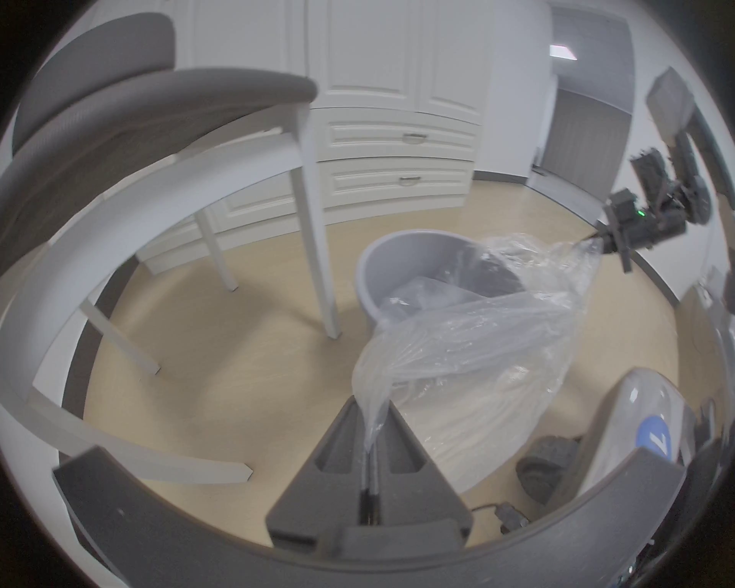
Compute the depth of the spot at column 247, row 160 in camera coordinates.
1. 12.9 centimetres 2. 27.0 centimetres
1.

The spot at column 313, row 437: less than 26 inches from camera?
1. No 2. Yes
2.

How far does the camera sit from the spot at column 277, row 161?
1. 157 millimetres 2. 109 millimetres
1.

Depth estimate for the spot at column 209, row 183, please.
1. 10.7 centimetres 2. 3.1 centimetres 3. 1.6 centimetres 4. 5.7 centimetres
1.

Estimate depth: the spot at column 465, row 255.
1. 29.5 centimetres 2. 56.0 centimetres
1.

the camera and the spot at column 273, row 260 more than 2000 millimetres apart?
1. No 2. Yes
1.

